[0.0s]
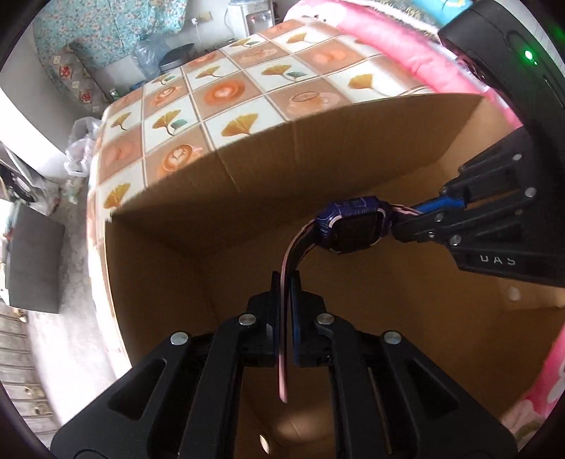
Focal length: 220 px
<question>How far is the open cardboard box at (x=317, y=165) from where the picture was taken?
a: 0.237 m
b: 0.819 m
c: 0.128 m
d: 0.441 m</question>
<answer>c</answer>
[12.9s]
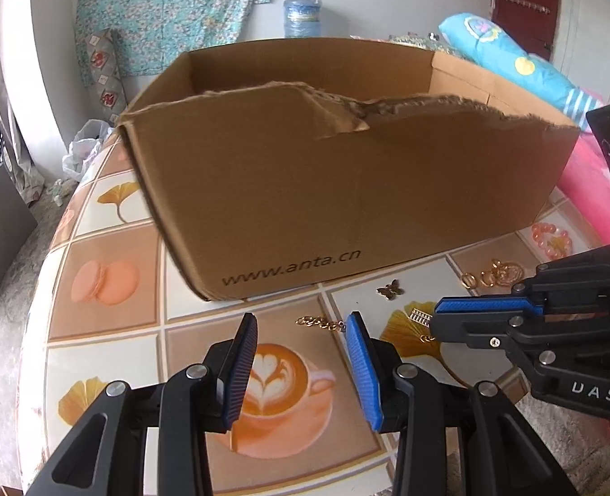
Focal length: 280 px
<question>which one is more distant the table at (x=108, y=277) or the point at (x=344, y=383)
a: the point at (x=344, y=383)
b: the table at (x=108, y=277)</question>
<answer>b</answer>
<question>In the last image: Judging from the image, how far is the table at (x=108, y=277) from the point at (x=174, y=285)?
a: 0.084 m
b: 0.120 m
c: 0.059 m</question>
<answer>c</answer>
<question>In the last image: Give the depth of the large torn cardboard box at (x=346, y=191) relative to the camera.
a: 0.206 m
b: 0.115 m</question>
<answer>b</answer>
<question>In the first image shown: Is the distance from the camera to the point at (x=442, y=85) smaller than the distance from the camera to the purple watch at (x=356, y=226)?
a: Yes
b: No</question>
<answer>b</answer>
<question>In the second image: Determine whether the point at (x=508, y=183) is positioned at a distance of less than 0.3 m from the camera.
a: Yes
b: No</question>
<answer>a</answer>
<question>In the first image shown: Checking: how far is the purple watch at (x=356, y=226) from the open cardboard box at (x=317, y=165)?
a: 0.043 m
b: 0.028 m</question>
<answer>a</answer>
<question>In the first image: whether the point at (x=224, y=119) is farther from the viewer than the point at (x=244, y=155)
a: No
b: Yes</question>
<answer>b</answer>
